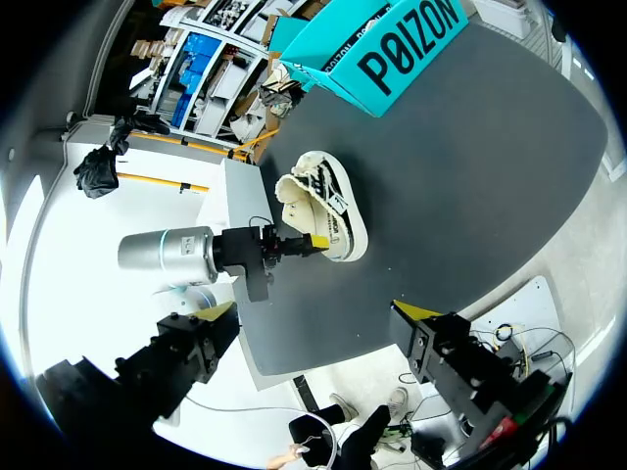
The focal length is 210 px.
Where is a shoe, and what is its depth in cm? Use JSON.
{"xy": [319, 201], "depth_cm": 34.7}
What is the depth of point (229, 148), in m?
2.32
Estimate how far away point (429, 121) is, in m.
0.28
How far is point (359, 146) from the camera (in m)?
0.40
